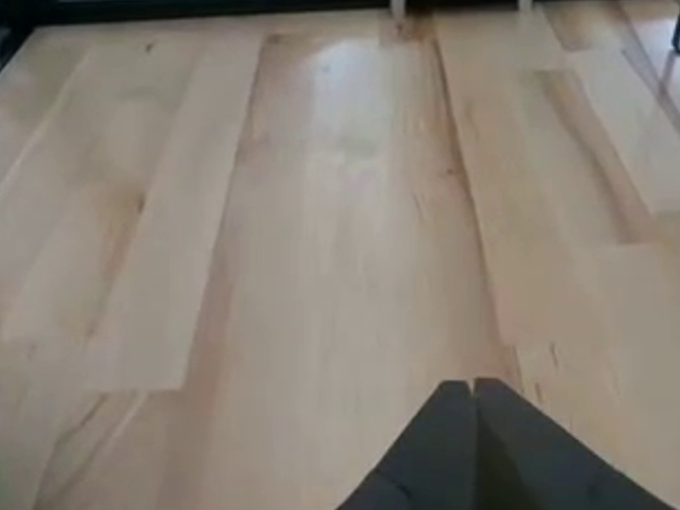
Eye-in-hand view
(1) For the surface at <533, 447> and the surface at <612, 154>, which is farther from the camera?
Solution: the surface at <612, 154>
(2) Find which of the surface at <122, 434> and the surface at <480, 447> lies farther from the camera.
Solution: the surface at <122, 434>
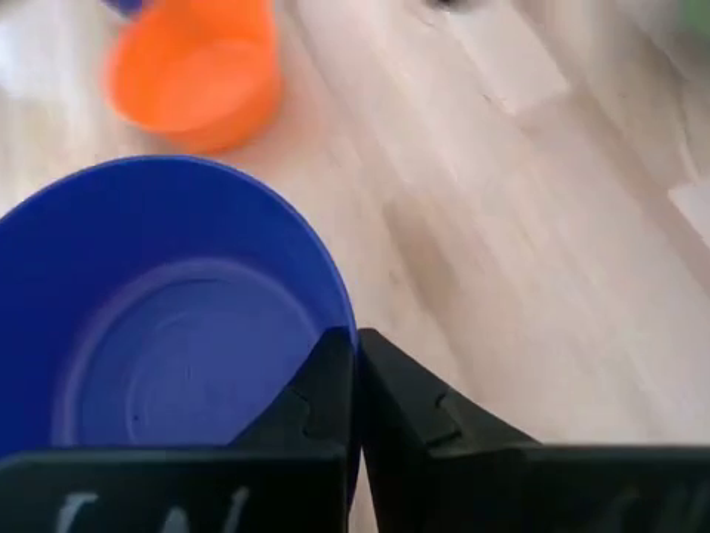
(3) For the surface at <224, 335> and the surface at <675, 58>, which is farther from the camera?
Solution: the surface at <675, 58>
(4) Find which of the surface at <96, 437> and the surface at <644, 412> lies farther from the camera.
Solution: the surface at <644, 412>
